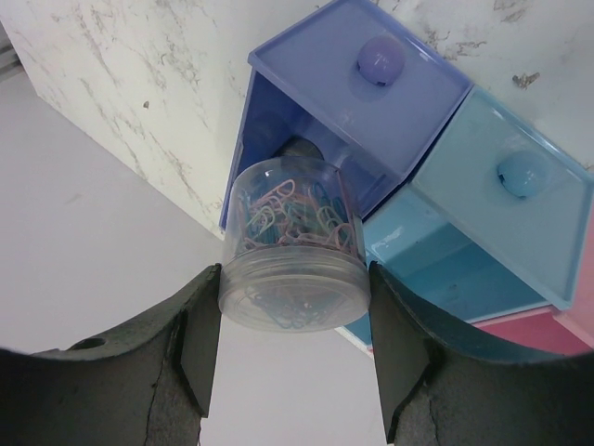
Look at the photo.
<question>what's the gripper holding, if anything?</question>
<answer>A clear container of paper clips</answer>
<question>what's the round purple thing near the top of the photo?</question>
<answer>It's a round knob-like bump on the purple-blue box.</answer>
<question>From this vantage point, how far off is point <565, 26>? A rough figure will do.</question>
<answer>14 centimetres</answer>
<question>Please verify whether the lens is less than 9.6 centimetres from the darker blue tray located at <316, 78>. Reply YES or NO.</question>
<answer>NO</answer>
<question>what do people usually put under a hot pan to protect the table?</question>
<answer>A trivet</answer>
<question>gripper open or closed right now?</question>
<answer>Closed around an object</answer>
<question>What distance separates point <374, 387> from the camera? A rough figure will do.</question>
<answer>49 centimetres</answer>
